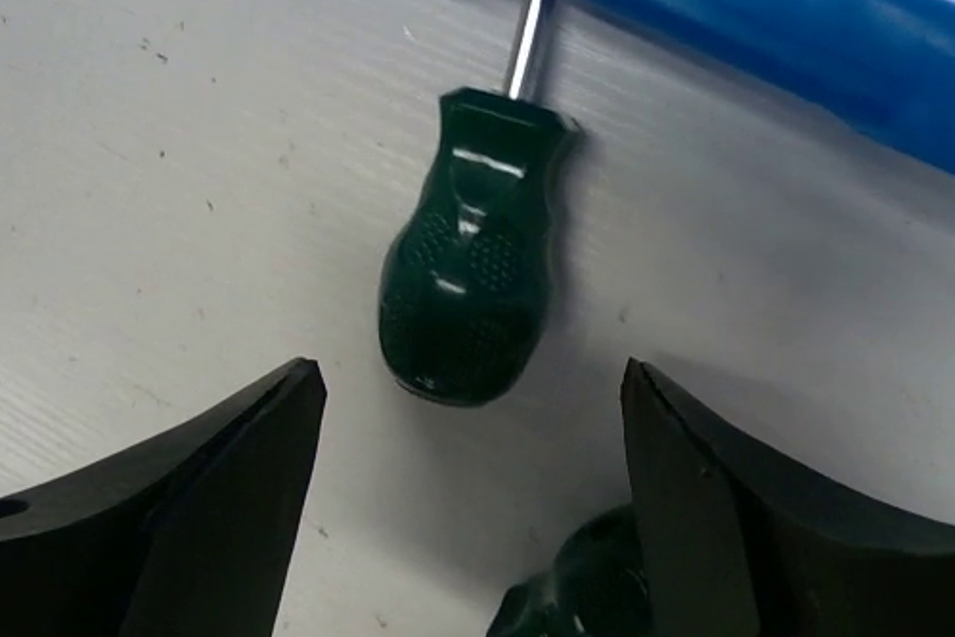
Would you mind estimating how wide the dark green plastic handle is? No need to be exact. -> 29 millimetres
Check the length of the dark green plastic handle. No need to be exact. -> 59 millimetres
Checking: how far is the dark green plastic handle from my camera right now? No need to be exact. -> 137 millimetres
